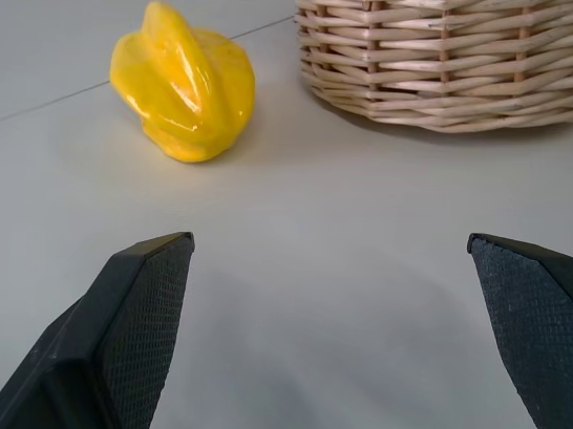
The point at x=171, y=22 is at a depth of 7.9 inches.
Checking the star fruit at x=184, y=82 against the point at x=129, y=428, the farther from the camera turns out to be the star fruit at x=184, y=82.
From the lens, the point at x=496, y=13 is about 6.6 inches away.
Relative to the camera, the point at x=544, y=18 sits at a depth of 6.6 inches.
